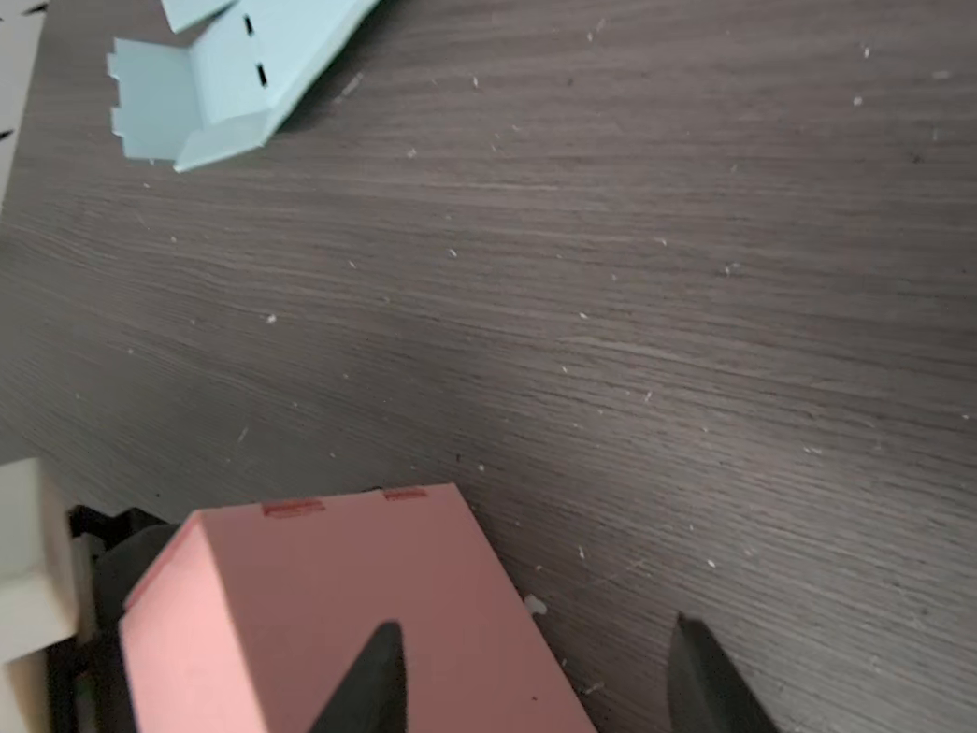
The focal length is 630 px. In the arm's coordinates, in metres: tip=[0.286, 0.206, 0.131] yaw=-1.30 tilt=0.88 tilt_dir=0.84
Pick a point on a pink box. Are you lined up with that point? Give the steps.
Pink box: pixel (266, 594)
Spot straight below the gripper: (552, 651)
Offset right in the image ~ -0.102 m
Offset up in the image ~ -0.006 m (measured in the arm's xy plane; from this camera angle, the point appears above the landing spot)
Image right, in the arm's axes = (cos(yaw), sin(yaw)) = (cos(-1.30), sin(-1.30)) = (0.267, -0.964)
Image up, in the arm's axes = (-sin(yaw), cos(yaw)) = (0.964, 0.267)
Move = offset right * image right + offset up * image up = -0.102 * (0.267, -0.964) + (-0.006) * (0.964, 0.267) = (-0.033, 0.097) m
Goal = tip + move = (0.286, 0.206) + (-0.033, 0.097) = (0.253, 0.303) m
Length of the move = sqrt((-0.033)**2 + 0.097**2) = 0.102 m
Lined up (within 0.02 m)? 0.102 >= 0.02, so no
